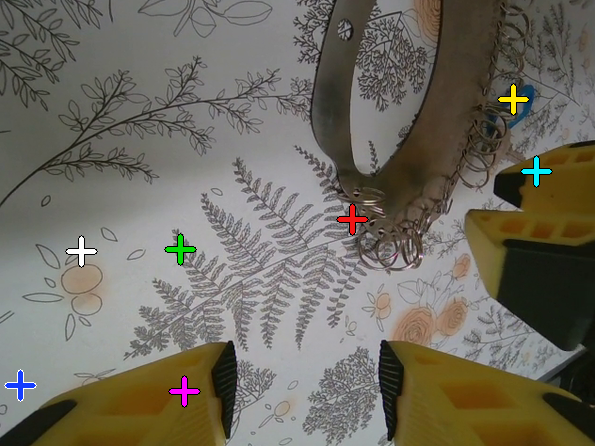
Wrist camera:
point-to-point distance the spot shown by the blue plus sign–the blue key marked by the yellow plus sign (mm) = 292
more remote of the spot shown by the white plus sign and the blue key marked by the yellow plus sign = blue key marked by the yellow plus sign
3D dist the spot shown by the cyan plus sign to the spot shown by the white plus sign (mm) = 205
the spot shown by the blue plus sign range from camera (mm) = 128
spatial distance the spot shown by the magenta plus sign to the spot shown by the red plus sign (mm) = 136
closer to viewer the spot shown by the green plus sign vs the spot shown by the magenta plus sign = spot shown by the magenta plus sign
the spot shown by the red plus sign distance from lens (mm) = 190
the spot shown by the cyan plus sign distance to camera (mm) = 180
